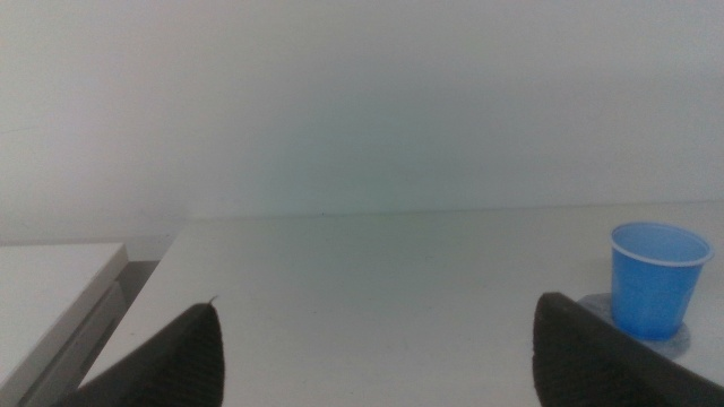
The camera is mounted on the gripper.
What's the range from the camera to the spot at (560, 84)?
23.9 in

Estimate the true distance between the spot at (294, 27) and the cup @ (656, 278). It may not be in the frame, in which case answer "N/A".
17.0 in

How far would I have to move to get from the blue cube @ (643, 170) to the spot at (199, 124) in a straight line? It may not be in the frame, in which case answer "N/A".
N/A

